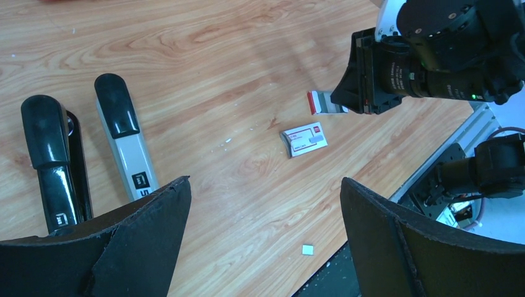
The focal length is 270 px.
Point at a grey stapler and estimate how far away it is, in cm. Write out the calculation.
Position in the image: (127, 145)
Edge pixels: (108, 140), (140, 130)
Span in the image = √((140 − 108)² + (140 − 130)²) = 34 px
True span ≈ 3.2 cm
Depth = focal length × true span ÷ span in the image = 270 × 3.2 ÷ 34 = 25.4 cm
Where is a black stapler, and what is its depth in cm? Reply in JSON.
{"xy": [52, 167], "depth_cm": 22.5}
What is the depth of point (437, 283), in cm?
6.4
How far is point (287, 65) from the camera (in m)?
0.43
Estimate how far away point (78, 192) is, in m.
0.25
